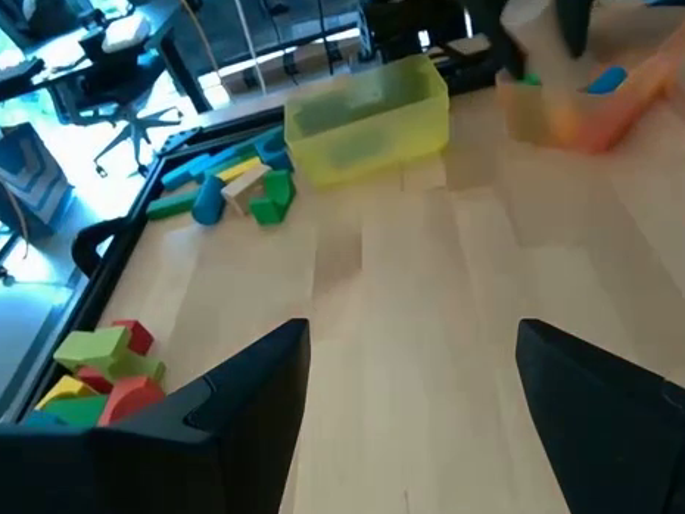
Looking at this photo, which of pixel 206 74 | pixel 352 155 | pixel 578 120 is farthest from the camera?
pixel 206 74

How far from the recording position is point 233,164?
0.628 metres

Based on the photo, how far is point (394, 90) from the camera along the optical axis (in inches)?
23.61

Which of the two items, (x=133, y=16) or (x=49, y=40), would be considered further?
(x=49, y=40)

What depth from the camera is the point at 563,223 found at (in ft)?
1.330

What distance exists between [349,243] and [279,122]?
30.7cm

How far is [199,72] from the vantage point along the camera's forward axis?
7.998 ft

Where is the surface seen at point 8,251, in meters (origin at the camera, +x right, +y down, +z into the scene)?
(-1.813, -0.032, 2.623)

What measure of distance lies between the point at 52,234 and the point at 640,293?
290.0 centimetres

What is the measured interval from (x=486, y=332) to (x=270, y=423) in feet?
0.984

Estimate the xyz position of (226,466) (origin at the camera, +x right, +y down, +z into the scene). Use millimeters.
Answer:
(-15, 27, 61)

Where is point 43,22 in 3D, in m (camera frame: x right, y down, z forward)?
(-1.495, -1.173, 2.422)

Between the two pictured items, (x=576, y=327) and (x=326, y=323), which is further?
(x=326, y=323)

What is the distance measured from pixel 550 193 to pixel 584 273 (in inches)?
4.02

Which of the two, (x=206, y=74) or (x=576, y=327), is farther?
(x=206, y=74)

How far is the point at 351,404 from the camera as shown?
0.344 metres

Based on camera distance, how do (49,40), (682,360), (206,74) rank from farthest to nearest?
(206,74) → (49,40) → (682,360)

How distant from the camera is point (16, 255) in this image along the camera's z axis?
2.571 metres

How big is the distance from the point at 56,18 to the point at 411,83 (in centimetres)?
255.8

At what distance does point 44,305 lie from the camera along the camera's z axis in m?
2.155

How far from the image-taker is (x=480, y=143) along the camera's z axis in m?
0.525

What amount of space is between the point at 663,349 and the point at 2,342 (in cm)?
243.7

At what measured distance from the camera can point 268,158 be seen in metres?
0.590
